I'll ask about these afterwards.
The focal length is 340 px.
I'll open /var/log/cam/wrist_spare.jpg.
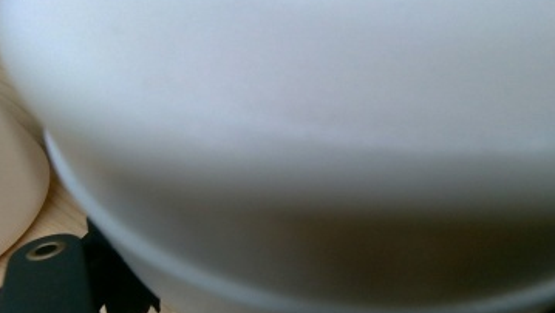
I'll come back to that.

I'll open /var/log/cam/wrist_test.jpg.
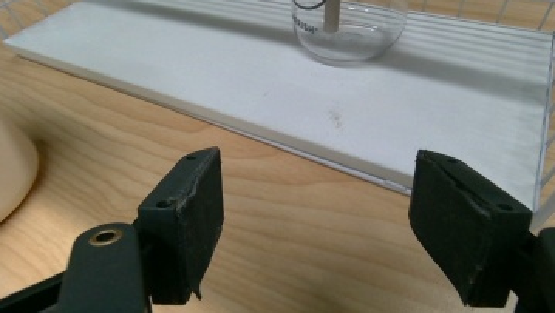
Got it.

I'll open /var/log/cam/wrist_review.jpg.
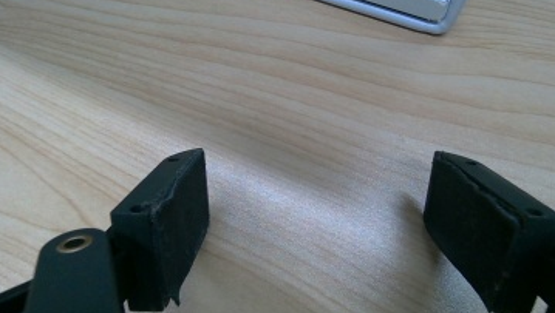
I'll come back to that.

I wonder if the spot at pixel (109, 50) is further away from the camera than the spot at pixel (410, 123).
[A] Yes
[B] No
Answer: [A] Yes
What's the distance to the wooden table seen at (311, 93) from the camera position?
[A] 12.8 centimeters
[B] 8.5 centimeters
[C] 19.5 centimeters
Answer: [A] 12.8 centimeters
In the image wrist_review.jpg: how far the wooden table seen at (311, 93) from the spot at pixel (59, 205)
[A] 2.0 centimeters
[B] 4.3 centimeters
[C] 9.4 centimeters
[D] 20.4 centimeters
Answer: [C] 9.4 centimeters
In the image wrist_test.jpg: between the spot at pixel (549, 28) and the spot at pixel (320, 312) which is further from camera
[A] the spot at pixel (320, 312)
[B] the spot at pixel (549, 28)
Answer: [B] the spot at pixel (549, 28)
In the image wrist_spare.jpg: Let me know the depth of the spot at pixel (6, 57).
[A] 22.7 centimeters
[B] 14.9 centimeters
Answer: [A] 22.7 centimeters
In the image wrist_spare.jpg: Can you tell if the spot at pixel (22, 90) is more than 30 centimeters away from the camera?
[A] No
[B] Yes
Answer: [A] No
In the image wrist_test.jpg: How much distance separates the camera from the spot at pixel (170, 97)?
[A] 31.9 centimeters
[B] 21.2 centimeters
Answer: [B] 21.2 centimeters
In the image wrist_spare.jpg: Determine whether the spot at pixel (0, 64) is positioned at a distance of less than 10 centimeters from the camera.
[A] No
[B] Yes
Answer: [A] No
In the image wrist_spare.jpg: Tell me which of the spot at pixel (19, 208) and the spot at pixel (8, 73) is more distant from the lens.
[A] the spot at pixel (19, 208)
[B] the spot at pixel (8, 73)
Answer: [B] the spot at pixel (8, 73)
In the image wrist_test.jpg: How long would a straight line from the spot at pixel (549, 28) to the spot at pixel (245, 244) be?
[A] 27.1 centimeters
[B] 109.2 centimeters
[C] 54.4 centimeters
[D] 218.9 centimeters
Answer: [A] 27.1 centimeters
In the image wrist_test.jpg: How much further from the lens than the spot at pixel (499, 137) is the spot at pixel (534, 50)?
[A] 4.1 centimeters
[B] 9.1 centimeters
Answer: [A] 4.1 centimeters
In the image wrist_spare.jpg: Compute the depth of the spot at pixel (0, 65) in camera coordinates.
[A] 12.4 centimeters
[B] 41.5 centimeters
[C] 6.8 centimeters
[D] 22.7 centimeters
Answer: [D] 22.7 centimeters
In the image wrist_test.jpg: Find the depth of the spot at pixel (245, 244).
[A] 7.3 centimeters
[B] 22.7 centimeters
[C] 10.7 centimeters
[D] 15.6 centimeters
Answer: [D] 15.6 centimeters
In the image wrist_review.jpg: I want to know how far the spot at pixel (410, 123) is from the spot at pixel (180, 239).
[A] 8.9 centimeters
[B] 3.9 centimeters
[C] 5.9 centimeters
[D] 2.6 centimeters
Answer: [A] 8.9 centimeters
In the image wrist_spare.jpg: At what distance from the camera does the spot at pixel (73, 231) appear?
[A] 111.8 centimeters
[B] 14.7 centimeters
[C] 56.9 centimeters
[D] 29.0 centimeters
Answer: [B] 14.7 centimeters
